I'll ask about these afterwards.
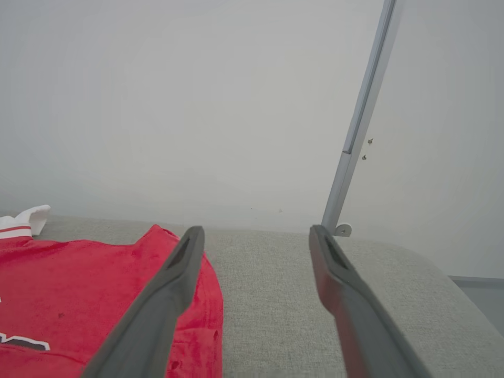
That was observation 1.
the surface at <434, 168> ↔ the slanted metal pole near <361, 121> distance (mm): 240
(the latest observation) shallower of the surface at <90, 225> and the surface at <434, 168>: surface at <90, 225>
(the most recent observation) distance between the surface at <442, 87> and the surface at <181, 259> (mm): 664
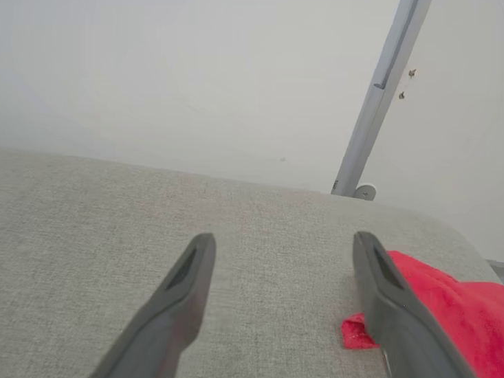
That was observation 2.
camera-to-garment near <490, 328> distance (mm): 216
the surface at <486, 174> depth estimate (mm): 648
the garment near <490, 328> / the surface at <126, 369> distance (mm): 246
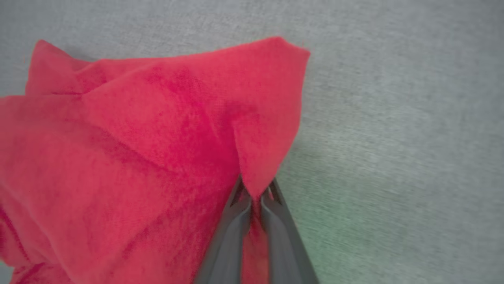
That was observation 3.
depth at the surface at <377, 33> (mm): 128
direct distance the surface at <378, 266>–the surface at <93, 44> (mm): 253
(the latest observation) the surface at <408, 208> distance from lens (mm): 114
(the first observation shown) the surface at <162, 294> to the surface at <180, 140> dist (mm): 468
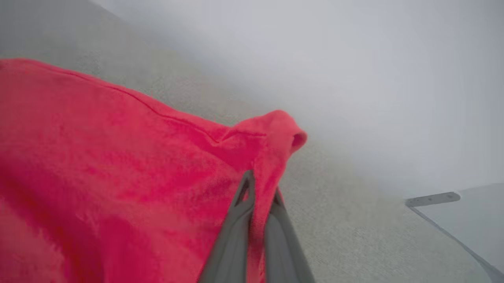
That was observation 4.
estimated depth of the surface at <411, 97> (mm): 316
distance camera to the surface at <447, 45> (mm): 235
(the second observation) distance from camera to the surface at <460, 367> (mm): 61
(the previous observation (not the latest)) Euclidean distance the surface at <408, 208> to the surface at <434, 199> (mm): 17
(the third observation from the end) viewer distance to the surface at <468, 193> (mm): 670
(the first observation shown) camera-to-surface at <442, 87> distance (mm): 536
